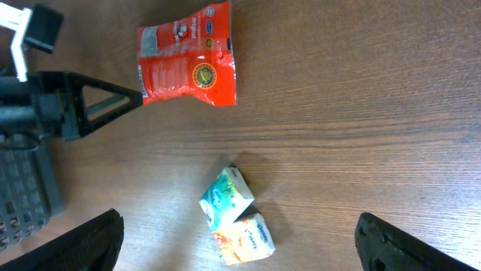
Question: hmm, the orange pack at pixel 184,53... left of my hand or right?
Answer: Left

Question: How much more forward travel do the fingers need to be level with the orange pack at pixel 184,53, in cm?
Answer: 23.2 cm

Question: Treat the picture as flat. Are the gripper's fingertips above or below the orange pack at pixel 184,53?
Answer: Below

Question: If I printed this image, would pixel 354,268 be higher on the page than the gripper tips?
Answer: No

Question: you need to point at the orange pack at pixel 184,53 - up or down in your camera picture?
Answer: Up

